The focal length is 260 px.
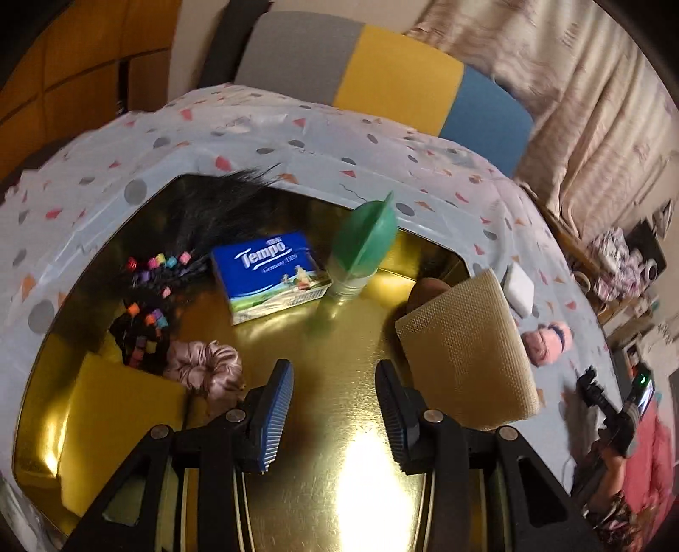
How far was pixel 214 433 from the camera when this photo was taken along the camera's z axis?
0.06 m

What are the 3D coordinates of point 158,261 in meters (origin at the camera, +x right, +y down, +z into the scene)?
(-0.117, -0.023, 0.145)

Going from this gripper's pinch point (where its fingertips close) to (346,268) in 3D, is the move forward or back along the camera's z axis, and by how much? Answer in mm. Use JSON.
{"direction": "forward", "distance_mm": 33}

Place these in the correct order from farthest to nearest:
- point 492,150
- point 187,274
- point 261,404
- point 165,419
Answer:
point 492,150
point 187,274
point 165,419
point 261,404

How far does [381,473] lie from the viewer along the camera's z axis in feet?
0.47

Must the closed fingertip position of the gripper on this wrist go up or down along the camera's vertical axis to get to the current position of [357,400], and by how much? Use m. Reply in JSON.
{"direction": "down", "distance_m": 0.036}

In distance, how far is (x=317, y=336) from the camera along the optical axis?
189 millimetres

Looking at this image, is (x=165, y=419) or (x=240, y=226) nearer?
(x=165, y=419)

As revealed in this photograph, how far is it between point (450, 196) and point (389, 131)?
13.68 inches

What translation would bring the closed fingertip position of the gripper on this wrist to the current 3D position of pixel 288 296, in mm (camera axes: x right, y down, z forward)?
(-29, -35, 39)

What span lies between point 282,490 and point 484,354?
146 millimetres

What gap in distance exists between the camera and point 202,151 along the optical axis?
0.899 ft

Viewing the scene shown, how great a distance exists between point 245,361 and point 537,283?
19.64 inches

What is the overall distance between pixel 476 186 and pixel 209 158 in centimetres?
57.7

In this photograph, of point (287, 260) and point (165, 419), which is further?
point (287, 260)

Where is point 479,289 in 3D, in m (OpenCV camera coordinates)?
(0.094, -0.005, 0.150)

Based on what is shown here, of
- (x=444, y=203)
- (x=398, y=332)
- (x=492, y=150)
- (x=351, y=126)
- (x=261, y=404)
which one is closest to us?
(x=261, y=404)

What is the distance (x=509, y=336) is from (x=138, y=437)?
21.1 centimetres

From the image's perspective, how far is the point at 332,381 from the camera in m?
0.17

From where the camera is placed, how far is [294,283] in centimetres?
17.0

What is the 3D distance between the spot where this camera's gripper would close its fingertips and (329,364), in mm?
51

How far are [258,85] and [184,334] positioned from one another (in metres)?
0.91

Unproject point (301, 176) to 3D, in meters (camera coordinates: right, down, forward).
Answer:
(-0.042, -0.159, 0.317)

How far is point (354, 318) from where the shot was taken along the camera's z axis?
0.21 m

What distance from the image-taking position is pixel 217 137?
1.060ft

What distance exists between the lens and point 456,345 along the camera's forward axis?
0.15m

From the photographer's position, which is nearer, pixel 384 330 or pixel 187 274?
pixel 187 274
